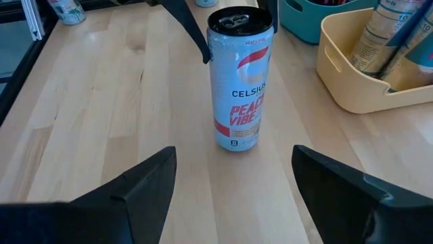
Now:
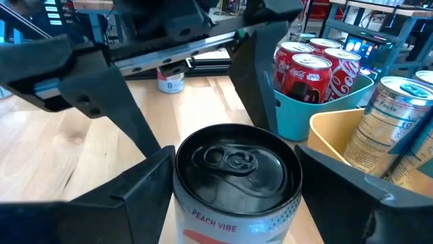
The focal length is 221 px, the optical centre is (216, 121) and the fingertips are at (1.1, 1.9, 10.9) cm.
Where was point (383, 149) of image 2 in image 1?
[381, 42]
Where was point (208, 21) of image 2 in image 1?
out of view
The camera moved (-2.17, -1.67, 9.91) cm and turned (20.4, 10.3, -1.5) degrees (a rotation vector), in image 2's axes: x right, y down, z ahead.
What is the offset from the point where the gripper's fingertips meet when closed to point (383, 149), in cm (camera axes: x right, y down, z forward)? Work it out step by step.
Same point in image 1: (381, 42)
Lens distortion: small
Without the rotation = (381, 42) rotated by (-20.4, -10.3, 1.5) degrees = (320, 131)
Disparity in x = 320 - 383 = -63 px
Pixels from centre = 320 - 216 = 104 px
Depth = (focal length · move right - pixels from centre · move ahead) / disparity = (221 · (-2.17) - 104 · 9.91) / (-63) = (-479.57 - 1030.64) / (-63) = -1510.21 / (-63) = 24.0 cm
Right of the camera ≈ 18.4 cm
Down from the camera ≈ 3.1 cm
From the fingertips = (right, down, depth) - fingertips = (18.4, 3.1, 24.0) - (1.1, 1.9, 10.9) = (17.3, 1.2, 13.1) cm
Would the fingertips close on that exact spot? no
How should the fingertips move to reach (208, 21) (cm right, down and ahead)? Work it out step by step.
Same point in image 1: out of view, so can't triangulate
Depth ≈ 14.2 cm
Right of the camera = (x - centre x) · depth / focal length = (208 - 216) · 14.2 / 221 = -0.5 cm
Down from the camera = (y - centre y) · depth / focal length = (21 - 121) · 14.2 / 221 = -6.4 cm
From the fingertips = (right, down, depth) - fingertips = (-0.5, -6.4, 14.2) - (1.1, 1.9, 10.9) = (-1.6, -8.3, 3.3) cm
Would the fingertips close on that exact spot? no
